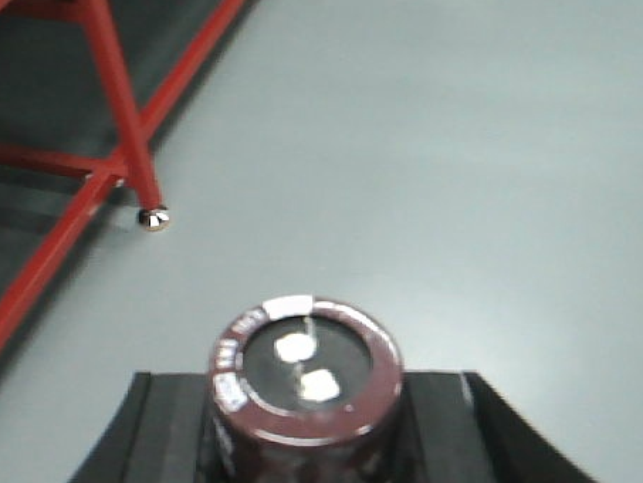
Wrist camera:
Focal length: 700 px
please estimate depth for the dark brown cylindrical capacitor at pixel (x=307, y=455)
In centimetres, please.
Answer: 11.1 cm
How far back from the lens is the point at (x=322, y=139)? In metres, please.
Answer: 1.772 m
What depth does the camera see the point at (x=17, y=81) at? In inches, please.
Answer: 78.2 in
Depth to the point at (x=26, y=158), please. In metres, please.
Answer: 1.548 m
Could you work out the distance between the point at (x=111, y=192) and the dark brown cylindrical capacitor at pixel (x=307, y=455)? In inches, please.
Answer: 64.9 in
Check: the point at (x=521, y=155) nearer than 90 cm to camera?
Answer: No
